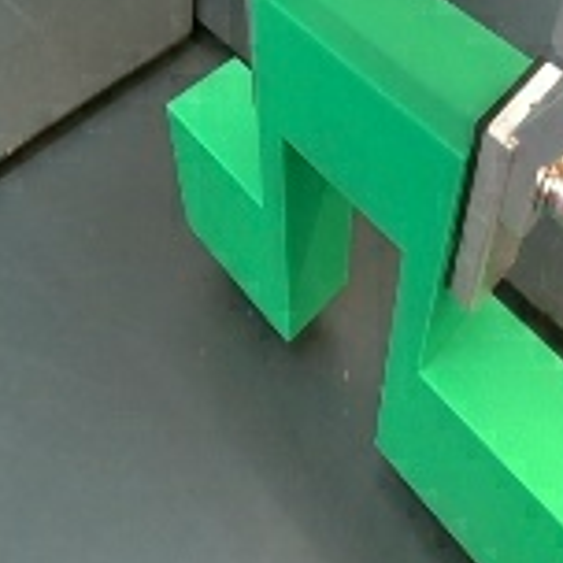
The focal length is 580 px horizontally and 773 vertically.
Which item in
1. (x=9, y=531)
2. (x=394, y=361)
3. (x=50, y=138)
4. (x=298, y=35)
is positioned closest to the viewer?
(x=298, y=35)

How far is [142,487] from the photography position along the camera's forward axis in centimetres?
20.0

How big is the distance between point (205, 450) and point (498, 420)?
10.2 centimetres

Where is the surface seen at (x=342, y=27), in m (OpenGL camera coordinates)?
(0.014, 0.044, -0.135)

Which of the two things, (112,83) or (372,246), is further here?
(112,83)

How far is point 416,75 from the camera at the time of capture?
0.125 meters

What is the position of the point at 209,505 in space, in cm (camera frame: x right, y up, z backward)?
(-2.4, -5.6, -19.5)

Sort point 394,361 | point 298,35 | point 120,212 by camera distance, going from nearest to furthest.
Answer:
point 298,35 → point 394,361 → point 120,212

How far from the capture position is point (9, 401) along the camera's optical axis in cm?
22.0

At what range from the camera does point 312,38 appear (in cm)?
13.4

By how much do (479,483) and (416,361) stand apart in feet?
0.102

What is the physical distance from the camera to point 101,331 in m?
0.234

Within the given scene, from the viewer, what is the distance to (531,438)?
5.72 inches

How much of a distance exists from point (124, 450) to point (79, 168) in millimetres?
118

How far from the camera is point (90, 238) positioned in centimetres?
25.9

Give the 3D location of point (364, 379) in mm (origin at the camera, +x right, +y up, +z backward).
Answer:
(31, -28, -215)

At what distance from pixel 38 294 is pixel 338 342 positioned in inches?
4.83

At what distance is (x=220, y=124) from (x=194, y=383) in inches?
2.82

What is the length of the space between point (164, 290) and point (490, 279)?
145 mm

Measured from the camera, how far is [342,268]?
0.216m

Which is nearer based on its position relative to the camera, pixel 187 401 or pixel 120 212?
pixel 187 401

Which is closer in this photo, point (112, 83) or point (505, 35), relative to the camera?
point (505, 35)

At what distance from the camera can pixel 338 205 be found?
19.7 cm
